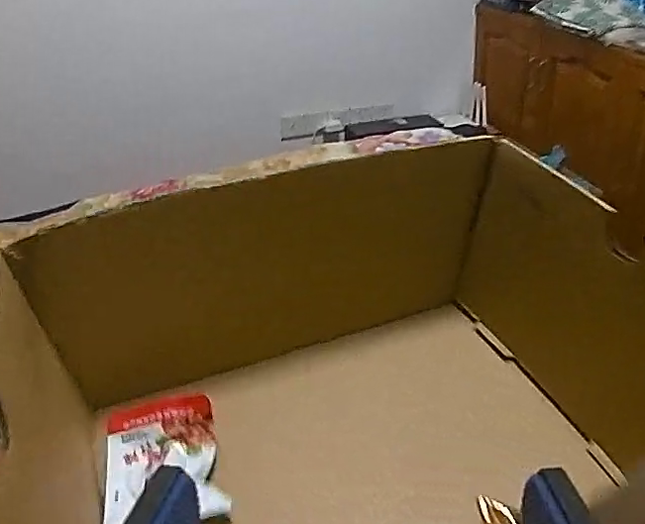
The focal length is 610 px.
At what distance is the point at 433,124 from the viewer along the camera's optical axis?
7.029 feet

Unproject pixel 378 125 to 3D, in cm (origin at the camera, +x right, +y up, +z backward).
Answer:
(19.9, 49.7, -216.2)

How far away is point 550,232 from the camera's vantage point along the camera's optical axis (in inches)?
13.18

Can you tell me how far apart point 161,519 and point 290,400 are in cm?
26.7

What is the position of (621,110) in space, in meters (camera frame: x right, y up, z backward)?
(0.825, 0.441, -1.522)

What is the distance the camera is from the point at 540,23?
176.7 centimetres

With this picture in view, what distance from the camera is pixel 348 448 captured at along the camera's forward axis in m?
0.32

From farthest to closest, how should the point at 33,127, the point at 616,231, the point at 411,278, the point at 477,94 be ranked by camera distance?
the point at 477,94
the point at 33,127
the point at 411,278
the point at 616,231

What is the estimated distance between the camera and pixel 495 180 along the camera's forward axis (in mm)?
374

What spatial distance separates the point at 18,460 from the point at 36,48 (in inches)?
70.93

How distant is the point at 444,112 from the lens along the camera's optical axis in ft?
7.46

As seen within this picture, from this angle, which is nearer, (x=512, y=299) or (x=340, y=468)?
(x=340, y=468)

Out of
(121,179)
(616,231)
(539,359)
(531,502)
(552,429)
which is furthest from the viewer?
(121,179)

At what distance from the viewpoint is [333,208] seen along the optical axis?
0.35 meters

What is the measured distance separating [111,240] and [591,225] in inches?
10.05

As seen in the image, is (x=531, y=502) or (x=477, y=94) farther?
(x=477, y=94)

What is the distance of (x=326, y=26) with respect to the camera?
195.3 cm

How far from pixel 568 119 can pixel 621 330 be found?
166.3 centimetres

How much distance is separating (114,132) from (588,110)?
148.3cm

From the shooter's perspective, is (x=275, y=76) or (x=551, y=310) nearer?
(x=551, y=310)

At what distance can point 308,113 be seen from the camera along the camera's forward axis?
2100 millimetres

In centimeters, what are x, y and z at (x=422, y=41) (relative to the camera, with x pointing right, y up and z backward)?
(35.0, 80.7, -209.0)

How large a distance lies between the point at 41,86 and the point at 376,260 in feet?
5.62
